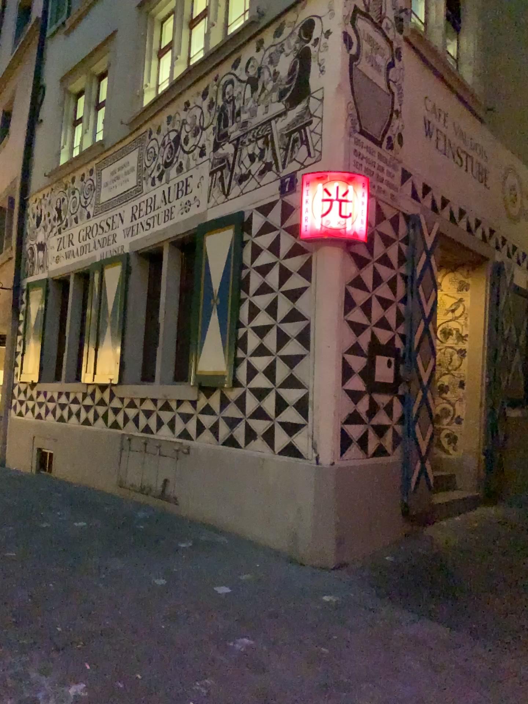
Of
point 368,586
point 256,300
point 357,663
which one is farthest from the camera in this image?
point 256,300

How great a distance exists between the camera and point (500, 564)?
171 inches

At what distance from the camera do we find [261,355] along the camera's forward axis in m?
4.82

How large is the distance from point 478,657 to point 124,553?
2.46 meters

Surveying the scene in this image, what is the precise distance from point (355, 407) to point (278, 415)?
0.61 metres

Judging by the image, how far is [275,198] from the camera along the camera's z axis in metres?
4.90

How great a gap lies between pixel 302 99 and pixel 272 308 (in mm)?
1692

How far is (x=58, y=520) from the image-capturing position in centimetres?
497

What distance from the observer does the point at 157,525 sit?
4.98 m

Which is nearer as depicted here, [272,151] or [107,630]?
[107,630]

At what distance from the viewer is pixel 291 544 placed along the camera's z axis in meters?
4.37

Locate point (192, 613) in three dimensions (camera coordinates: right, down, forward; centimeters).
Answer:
(-39, 149, 323)

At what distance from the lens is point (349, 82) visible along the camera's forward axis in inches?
184

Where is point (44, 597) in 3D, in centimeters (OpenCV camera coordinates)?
(-126, 145, 335)

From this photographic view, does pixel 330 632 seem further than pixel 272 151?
No

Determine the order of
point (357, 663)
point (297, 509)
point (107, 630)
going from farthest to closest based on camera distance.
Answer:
point (297, 509) → point (107, 630) → point (357, 663)

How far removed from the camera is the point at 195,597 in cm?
346

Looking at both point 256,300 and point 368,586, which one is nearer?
point 368,586

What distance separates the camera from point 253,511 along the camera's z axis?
4.77 m

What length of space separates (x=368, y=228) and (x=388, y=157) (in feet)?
2.20

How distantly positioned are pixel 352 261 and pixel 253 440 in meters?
1.66

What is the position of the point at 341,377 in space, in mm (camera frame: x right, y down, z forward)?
(598, 248, 4473)

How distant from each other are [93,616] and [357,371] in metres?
2.53
